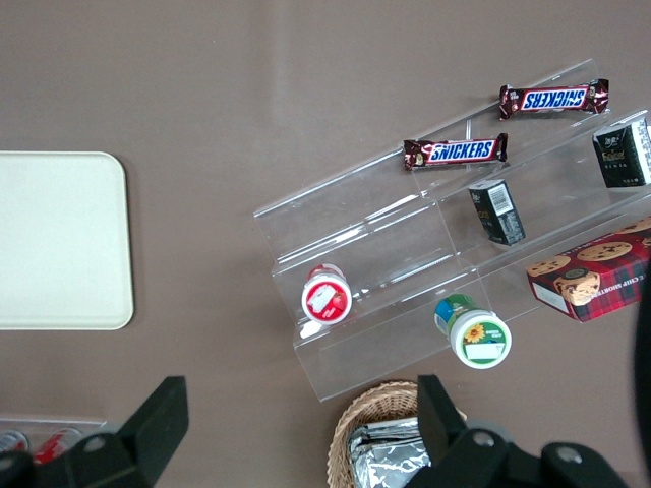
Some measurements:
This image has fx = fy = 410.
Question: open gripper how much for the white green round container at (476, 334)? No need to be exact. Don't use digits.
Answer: Forty-seven millimetres

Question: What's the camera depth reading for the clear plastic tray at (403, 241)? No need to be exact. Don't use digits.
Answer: Five hundred eighty millimetres

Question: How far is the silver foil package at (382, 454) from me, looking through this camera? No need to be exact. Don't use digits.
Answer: Five hundred twenty-six millimetres

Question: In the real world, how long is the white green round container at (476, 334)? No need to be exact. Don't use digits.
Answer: Eighty-three millimetres

